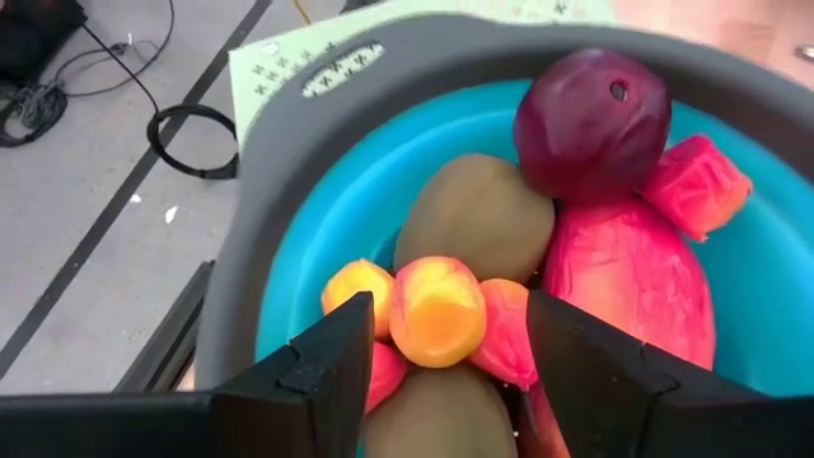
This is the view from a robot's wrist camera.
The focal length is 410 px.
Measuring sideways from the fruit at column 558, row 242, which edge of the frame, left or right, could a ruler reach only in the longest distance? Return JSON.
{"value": "left"}

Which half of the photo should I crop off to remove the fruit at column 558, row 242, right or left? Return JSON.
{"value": "right"}

